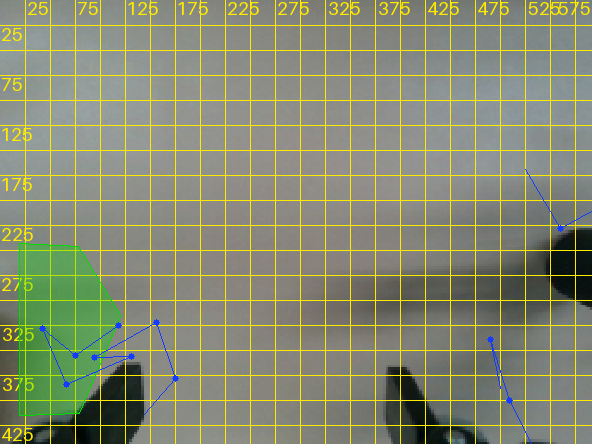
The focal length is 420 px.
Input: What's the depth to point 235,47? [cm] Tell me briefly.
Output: That's 48.1 centimetres.
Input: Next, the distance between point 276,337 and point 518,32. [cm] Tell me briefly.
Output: I'd say 48.8 centimetres.
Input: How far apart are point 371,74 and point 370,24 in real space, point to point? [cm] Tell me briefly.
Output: They're about 5.7 centimetres apart.
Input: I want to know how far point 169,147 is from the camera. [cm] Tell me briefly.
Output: I'd estimate 49.6 centimetres.
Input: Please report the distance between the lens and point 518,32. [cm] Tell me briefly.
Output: About 50.2 centimetres.
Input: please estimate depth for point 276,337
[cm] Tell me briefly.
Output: It's 55.0 centimetres away.
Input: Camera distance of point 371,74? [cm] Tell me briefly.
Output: Its depth is about 49.8 centimetres.
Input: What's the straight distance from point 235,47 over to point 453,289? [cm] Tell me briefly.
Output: I get 41.3 centimetres.
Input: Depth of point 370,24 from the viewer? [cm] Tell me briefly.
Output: I'd estimate 48.7 centimetres.
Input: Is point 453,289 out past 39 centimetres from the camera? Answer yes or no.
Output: yes
